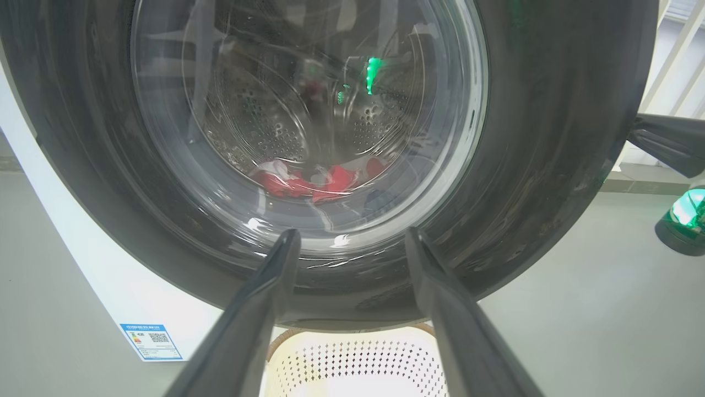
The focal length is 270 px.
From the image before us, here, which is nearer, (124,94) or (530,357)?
(124,94)

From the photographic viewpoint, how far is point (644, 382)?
49.2 cm

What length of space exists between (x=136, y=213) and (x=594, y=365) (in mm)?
826

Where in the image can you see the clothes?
[330,184]

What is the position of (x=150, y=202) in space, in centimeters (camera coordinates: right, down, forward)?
(-21.1, 0.8, 27.2)

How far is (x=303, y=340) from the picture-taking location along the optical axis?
41.2 centimetres

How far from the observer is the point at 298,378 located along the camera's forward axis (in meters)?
0.437

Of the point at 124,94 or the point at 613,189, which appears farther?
the point at 613,189

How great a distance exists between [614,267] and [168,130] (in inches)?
44.90

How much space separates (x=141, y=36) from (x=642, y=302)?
112.8 centimetres

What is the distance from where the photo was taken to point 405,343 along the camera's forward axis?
44.6 cm

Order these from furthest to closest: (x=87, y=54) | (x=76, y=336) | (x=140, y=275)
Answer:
(x=76, y=336)
(x=140, y=275)
(x=87, y=54)

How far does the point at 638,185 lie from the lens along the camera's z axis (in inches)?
46.86

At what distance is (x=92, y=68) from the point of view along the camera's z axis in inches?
8.24

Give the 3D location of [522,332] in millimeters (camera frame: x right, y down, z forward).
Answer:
(368, 299, 575)

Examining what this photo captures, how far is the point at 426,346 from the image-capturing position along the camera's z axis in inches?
16.92

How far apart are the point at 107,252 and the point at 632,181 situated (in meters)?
1.816

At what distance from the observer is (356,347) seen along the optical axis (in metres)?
0.445
